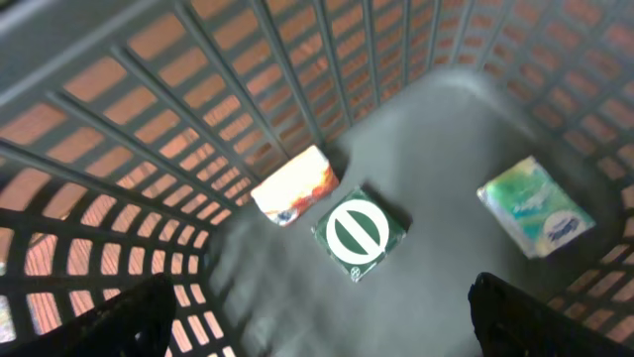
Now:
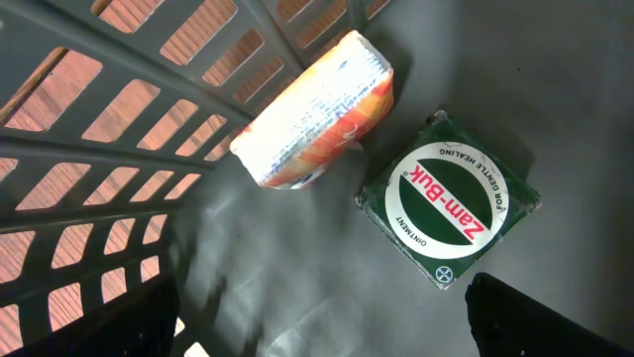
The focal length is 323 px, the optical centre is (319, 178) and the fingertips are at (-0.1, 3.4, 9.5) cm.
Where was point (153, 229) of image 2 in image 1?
[200, 239]
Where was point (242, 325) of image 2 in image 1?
[238, 311]
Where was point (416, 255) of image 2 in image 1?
[341, 261]
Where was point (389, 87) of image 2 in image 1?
[329, 171]
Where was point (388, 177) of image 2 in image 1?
[329, 217]
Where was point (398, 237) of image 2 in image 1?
[332, 251]
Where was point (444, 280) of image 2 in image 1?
[355, 275]
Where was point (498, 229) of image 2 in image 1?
[384, 247]
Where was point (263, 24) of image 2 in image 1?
[272, 140]
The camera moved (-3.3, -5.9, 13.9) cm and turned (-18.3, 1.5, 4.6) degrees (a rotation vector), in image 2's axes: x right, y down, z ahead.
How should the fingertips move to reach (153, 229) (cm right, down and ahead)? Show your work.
Same point in image 1: (200, 239)
Lens distortion: small
Without the rotation = (200, 239) rotated by (18.3, -1.5, -4.6) degrees = (193, 145)
Parallax in y = 145 - 229 = -84 px
Pixels from centre = 145 - 178 = -33 px
Depth = (focal length × move down - pixels from centre × move ahead) / parallax = (323 × (-5.9) - (-33) × 13.9) / (-84) = (-1905.7 - (-458.7)) / (-84) = -1447 / (-84) = 17.2 cm
Right of the camera = (x - centre x) × depth / focal length = (153 - 319) × 17.2 / 323 = -8.8 cm
Down from the camera = (y - centre y) × depth / focal length = (229 - 178) × 17.2 / 323 = 2.7 cm
From the fingertips = (right, down, depth) - fingertips = (-8.8, 2.7, 17.2) - (-0.1, 3.4, 9.5) = (-8.7, -0.7, 7.7) cm
Is that point where the fingertips would close? no
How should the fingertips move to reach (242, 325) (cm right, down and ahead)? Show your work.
Same point in image 1: (238, 311)
Lens distortion: small
Without the rotation = (238, 311) rotated by (18.3, -1.5, -4.6) degrees = (242, 207)
Parallax in y = 207 - 325 = -118 px
Pixels from centre = 207 - 178 = 29 px
Depth = (focal length × move down - pixels from centre × move ahead) / parallax = (323 × (-5.9) - 29 × 13.9) / (-118) = (-1905.7 - 403.1) / (-118) = -2308.8 / (-118) = 19.6 cm
Right of the camera = (x - centre x) × depth / focal length = (242 - 319) × 19.6 / 323 = -4.7 cm
Down from the camera = (y - centre y) × depth / focal length = (325 - 178) × 19.6 / 323 = 8.9 cm
From the fingertips = (right, down, depth) - fingertips = (-4.7, 8.9, 19.6) - (-0.1, 3.4, 9.5) = (-4.6, 5.5, 10.1) cm
Is that point where the fingertips would close? no
